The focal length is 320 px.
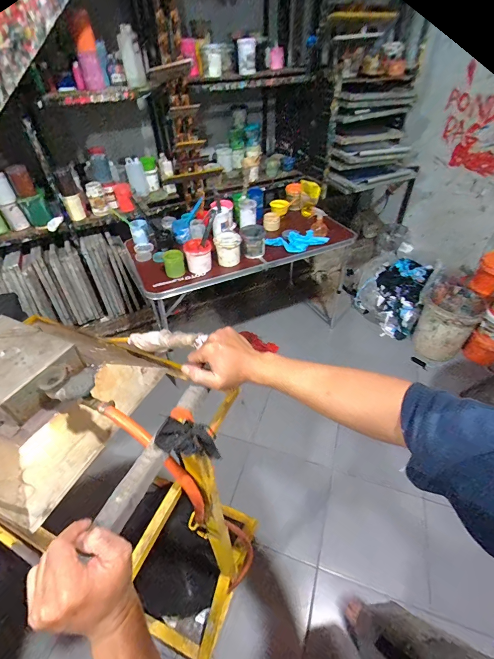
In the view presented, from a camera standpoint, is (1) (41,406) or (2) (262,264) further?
(2) (262,264)

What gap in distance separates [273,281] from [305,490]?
1306mm

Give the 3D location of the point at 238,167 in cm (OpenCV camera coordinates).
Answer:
(-6.0, -119.1, 233.0)

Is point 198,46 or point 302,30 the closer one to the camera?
point 198,46

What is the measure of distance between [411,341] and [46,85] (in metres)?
2.337

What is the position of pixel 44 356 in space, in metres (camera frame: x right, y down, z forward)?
(-0.361, 0.048, 0.566)

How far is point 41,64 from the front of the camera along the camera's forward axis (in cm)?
134.2

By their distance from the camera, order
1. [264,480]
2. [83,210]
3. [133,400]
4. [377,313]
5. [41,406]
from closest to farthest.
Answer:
[41,406], [133,400], [264,480], [83,210], [377,313]

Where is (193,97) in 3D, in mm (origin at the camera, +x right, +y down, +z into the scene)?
(-284, -1222, 1672)

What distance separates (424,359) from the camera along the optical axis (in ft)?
6.847

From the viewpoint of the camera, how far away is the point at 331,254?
238.0 centimetres

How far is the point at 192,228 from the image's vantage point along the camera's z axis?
169.0 centimetres

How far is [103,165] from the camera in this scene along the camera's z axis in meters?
1.770

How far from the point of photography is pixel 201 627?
105.0 cm

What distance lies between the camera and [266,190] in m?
2.196

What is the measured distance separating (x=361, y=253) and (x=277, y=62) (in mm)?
1314

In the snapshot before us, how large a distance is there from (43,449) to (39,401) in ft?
0.262

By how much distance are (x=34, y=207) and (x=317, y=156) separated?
171.1cm

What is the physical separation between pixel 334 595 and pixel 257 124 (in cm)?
262.8

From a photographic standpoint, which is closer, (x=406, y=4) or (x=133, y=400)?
(x=133, y=400)

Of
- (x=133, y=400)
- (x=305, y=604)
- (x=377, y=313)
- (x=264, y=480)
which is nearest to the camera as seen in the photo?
(x=133, y=400)

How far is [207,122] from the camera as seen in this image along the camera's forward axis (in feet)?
6.431

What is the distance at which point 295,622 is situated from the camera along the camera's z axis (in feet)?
3.627
